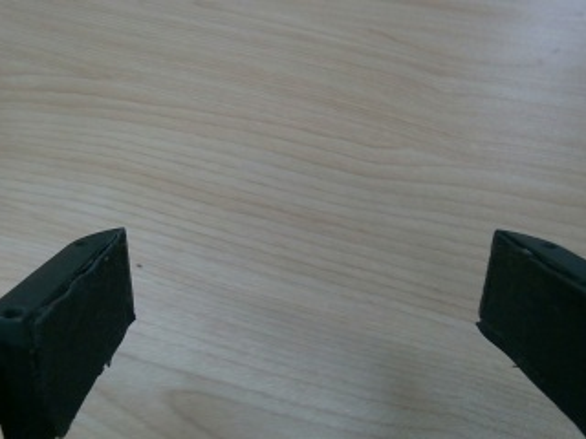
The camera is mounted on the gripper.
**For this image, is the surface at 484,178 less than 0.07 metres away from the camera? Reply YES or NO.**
NO

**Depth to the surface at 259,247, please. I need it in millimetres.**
151 millimetres

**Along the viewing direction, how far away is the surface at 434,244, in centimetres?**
15.4 centimetres

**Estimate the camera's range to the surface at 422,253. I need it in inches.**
6.0 inches

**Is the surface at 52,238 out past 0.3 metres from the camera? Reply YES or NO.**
NO

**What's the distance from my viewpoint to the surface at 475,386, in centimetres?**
12.5 centimetres

